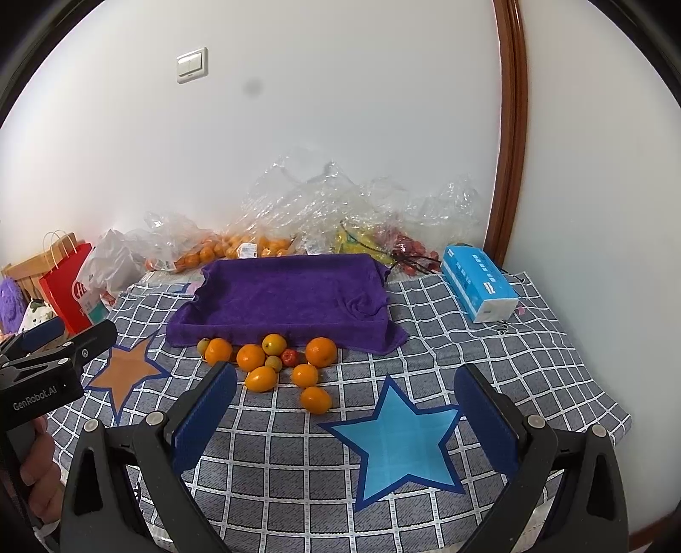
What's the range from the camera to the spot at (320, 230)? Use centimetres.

56 cm

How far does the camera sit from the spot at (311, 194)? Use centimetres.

56 cm

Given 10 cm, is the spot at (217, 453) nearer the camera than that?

No

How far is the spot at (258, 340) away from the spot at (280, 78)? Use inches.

22 in

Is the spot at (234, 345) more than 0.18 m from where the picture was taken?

Yes

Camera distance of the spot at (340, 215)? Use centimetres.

54 cm

